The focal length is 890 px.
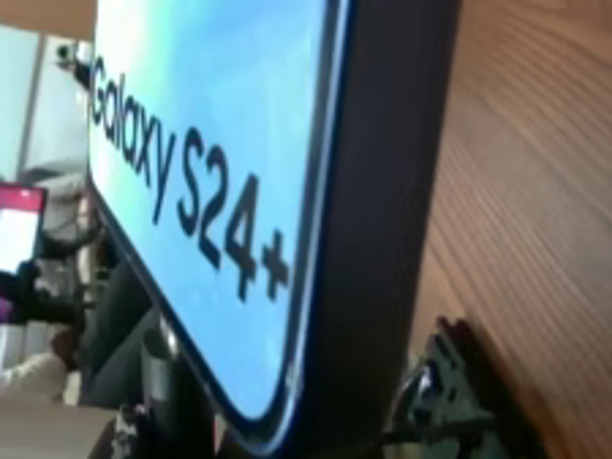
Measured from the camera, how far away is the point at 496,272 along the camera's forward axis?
21.89 inches

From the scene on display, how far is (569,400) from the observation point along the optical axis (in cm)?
47.7

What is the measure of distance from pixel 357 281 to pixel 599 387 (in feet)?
1.38

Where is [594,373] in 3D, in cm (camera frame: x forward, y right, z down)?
(46.1, 14.0, 7.0)

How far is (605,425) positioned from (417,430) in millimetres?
109

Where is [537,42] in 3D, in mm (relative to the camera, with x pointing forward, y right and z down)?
(543, 139, -115)

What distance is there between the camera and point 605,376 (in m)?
0.46

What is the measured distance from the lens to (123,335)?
76.60 inches

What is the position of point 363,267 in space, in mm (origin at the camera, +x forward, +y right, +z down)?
(66, 4, 3)

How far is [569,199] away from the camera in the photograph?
1.624ft

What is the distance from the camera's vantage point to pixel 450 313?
60.0 cm

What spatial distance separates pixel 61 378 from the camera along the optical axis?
1.94 meters

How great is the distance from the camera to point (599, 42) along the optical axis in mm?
487

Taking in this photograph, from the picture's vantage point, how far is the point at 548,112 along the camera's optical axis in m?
0.52
